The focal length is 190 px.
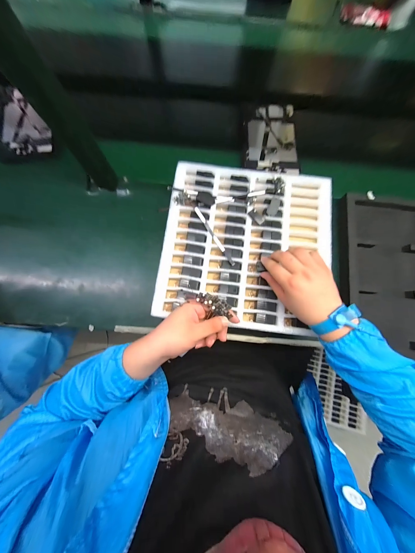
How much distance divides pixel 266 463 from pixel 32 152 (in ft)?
2.733

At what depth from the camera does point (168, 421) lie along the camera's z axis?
0.255 meters

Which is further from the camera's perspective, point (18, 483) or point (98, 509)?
point (18, 483)

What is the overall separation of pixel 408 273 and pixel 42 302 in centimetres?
91.7

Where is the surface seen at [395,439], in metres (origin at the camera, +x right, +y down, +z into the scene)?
(0.271, 0.235, 0.275)

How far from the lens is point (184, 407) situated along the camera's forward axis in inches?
11.52

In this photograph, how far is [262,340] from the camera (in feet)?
1.467

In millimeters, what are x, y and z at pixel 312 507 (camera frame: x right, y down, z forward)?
(107, 238, 196)

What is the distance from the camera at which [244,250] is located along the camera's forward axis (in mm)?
396

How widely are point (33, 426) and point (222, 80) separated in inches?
54.41

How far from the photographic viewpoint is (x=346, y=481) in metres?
0.221

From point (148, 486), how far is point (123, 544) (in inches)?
1.45

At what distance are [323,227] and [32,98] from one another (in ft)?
1.833

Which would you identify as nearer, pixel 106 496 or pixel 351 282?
pixel 106 496

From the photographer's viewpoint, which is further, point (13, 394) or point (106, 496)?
point (13, 394)

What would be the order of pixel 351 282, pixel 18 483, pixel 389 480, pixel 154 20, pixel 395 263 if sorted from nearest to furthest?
pixel 18 483 < pixel 389 480 < pixel 351 282 < pixel 395 263 < pixel 154 20

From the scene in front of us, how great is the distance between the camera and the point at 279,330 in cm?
36.0

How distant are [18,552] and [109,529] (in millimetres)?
67

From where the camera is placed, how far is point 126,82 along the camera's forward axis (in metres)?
0.816

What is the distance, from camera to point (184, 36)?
78.4cm

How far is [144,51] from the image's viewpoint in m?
0.772

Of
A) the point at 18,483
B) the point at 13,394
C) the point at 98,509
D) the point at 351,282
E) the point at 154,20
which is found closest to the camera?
the point at 98,509

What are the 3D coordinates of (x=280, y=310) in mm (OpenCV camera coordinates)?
(141, 65, 367)
